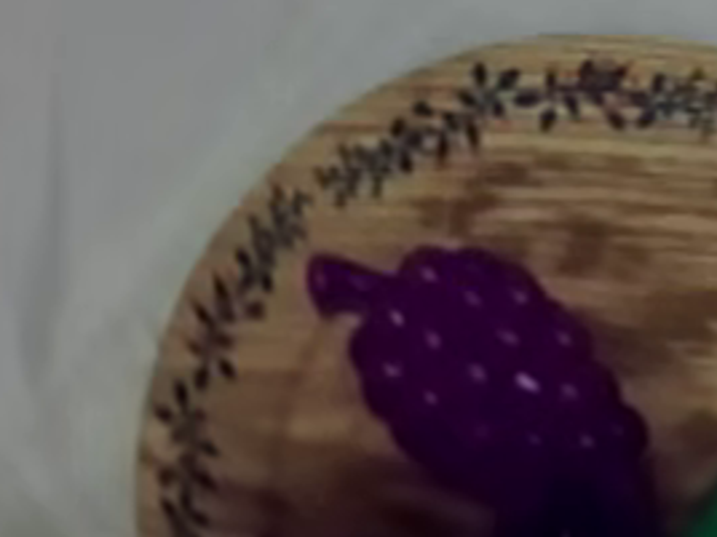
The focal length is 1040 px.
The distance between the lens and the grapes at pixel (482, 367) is 12in.
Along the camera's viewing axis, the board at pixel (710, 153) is 13in out.
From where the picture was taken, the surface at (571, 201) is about 14in away.
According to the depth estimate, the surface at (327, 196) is 15in from the camera.
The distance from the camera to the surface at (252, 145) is 16in.
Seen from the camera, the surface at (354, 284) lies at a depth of 13in.
